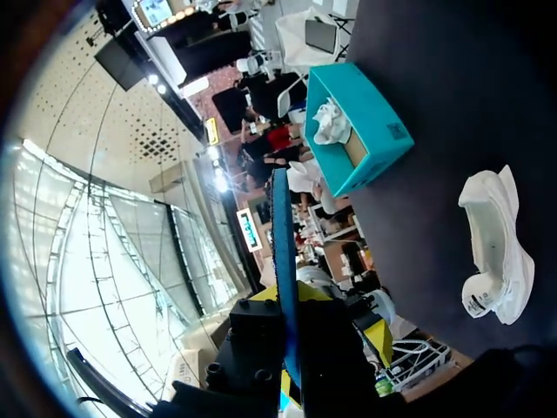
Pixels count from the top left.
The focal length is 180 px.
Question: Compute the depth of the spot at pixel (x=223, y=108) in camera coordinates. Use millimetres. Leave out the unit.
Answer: 5379

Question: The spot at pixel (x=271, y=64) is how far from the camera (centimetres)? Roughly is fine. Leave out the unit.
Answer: 293

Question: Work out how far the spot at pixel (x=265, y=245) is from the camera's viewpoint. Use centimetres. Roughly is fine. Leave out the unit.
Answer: 731

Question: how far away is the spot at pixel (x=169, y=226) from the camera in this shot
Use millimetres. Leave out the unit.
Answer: 5209

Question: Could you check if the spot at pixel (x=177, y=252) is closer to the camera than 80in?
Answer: no

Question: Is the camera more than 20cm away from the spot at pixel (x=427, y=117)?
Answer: yes

